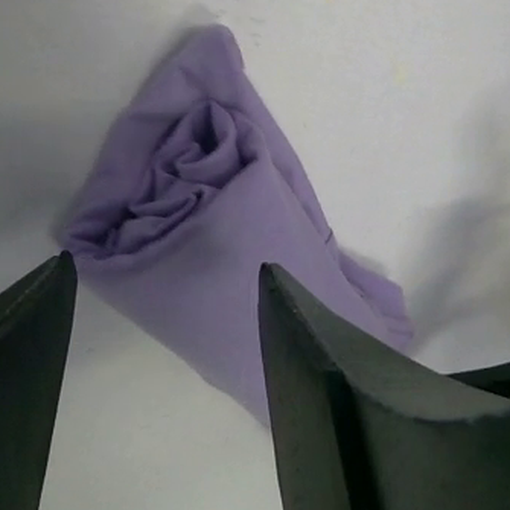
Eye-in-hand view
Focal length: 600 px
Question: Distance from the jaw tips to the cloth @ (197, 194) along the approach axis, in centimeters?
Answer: 4.4 centimeters

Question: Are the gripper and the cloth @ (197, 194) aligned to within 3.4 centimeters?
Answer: yep

